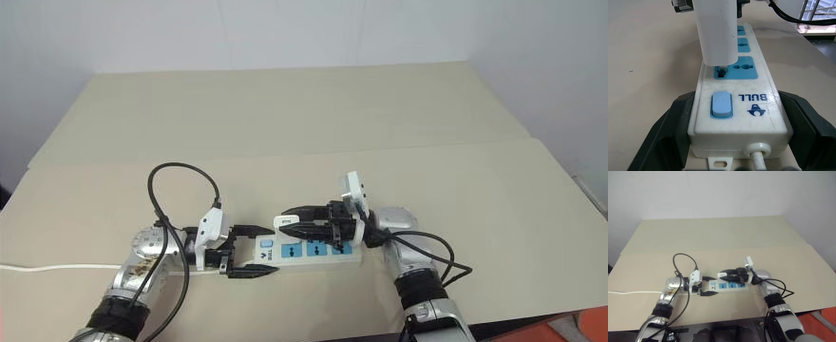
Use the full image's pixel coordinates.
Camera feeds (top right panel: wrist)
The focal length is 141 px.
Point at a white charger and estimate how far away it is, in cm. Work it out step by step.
Pixel: (716, 32)
Endpoints: (698, 33), (737, 32)
Apparent size = sqrt((737 - 698)**2 + (33 - 32)**2) = 39 px
Physical size ~ 2.2 cm
Distance = focal length * physical size / apparent size = 141 * 2.2 / 39 = 8.0 cm
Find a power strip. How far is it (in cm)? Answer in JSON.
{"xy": [743, 107], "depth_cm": 8.4}
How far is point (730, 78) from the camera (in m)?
0.103
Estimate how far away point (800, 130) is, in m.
0.068
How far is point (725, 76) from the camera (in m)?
0.105
